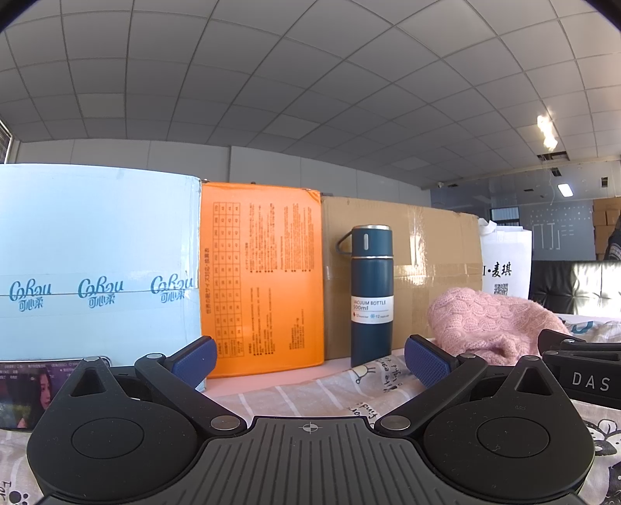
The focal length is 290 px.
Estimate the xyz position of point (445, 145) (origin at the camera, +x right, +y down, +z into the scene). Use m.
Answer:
(2.031, -1.843, 3.785)

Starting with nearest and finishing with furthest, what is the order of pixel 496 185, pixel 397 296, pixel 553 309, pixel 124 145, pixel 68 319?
pixel 68 319 → pixel 397 296 → pixel 553 309 → pixel 124 145 → pixel 496 185

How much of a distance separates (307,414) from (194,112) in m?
3.560

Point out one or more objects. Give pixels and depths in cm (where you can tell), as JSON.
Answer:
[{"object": "dark blue vacuum bottle", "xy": [372, 295], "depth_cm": 42.5}, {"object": "pink sweater", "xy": [489, 326]}, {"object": "light blue box", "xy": [97, 264], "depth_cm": 25.2}, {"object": "orange box", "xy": [262, 280], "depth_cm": 43.1}]

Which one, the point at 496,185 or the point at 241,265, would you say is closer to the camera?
the point at 241,265

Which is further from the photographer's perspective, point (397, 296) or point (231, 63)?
point (231, 63)

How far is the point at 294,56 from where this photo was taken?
2051 mm

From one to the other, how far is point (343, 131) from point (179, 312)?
3.836 m

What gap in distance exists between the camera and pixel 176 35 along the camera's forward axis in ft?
5.089

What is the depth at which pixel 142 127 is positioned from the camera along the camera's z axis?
117.92 inches

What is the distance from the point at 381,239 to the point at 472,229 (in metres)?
0.342

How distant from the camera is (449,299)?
0.318 meters

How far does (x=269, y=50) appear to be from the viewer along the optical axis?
1.946m

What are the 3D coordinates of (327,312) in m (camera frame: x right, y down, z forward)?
(0.026, 0.073, 0.476)

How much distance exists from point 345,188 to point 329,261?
15.723 ft

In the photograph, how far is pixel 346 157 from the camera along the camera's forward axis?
456.5cm

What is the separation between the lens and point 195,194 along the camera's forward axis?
337 mm

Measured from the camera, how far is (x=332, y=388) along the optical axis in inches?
13.11
